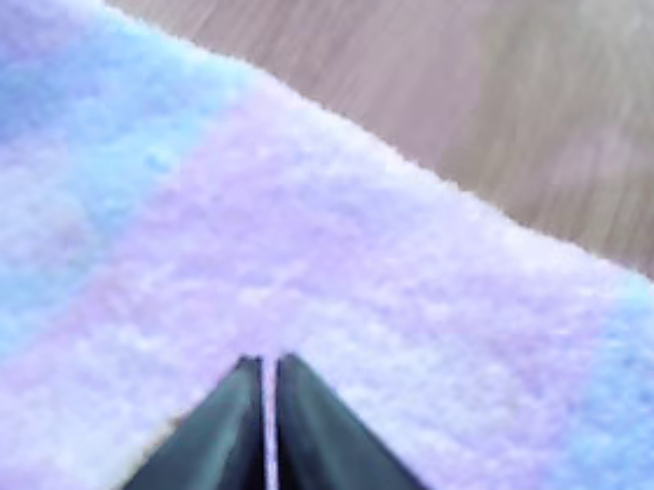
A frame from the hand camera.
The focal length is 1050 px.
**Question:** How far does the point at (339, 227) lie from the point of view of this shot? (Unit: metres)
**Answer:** roughly 0.194m

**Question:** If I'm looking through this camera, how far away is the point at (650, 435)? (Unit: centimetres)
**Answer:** roughly 18.0cm

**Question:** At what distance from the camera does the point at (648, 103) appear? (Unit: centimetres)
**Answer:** roughly 26.9cm

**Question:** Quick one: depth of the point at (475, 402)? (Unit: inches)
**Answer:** roughly 7.1in

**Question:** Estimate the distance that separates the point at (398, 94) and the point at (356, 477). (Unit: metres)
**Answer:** roughly 0.157m

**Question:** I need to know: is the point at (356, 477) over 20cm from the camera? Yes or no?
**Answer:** no

